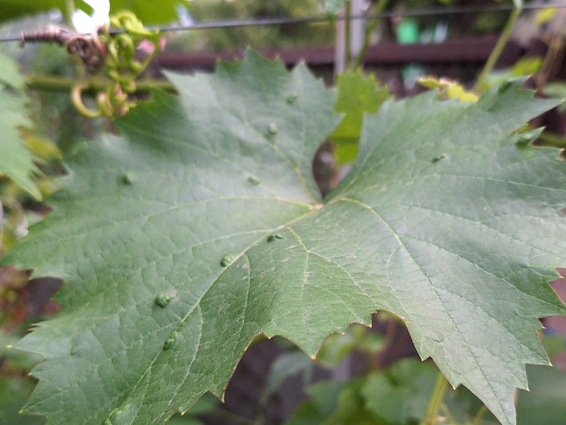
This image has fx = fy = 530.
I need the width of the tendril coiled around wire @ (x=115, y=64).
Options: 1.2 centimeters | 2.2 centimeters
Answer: 2.2 centimeters
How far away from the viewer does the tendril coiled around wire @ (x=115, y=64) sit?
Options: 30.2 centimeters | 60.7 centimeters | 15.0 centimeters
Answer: 15.0 centimeters
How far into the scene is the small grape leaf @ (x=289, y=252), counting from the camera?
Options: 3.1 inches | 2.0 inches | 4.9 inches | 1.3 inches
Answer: 4.9 inches
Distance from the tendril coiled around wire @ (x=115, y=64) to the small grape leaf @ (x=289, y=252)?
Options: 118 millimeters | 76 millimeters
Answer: 76 millimeters
